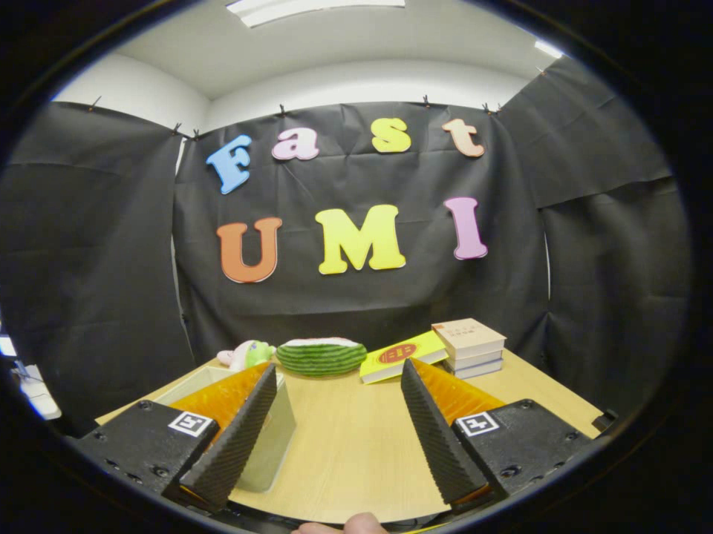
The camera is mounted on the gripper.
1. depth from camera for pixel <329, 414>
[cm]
49.3 cm.
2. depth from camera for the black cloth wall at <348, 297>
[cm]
94.9 cm.
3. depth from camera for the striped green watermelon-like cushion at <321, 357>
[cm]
67.8 cm.
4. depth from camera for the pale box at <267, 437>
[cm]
28.1 cm.
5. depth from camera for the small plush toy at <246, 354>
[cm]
69.4 cm.
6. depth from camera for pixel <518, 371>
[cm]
56.4 cm.
